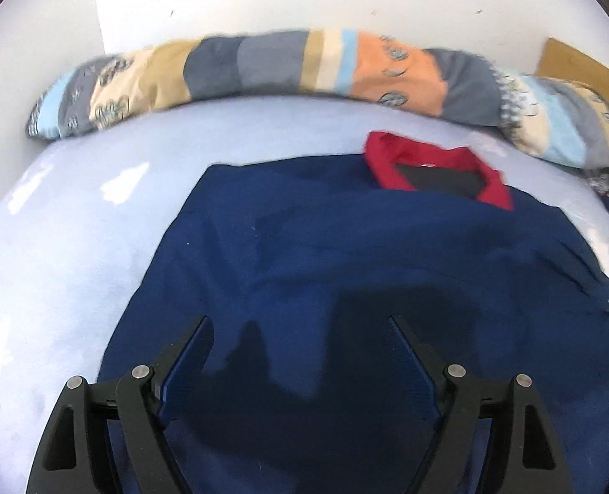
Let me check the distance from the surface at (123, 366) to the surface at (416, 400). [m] Somewhere around 0.159 meters.
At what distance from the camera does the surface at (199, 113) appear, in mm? 402 millimeters, roughly.
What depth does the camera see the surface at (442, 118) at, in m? 0.405 meters from the camera.
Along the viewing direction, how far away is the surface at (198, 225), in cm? Estimated at 18.8 centimeters.
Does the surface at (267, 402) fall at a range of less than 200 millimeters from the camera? yes
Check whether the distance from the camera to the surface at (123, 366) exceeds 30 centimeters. no
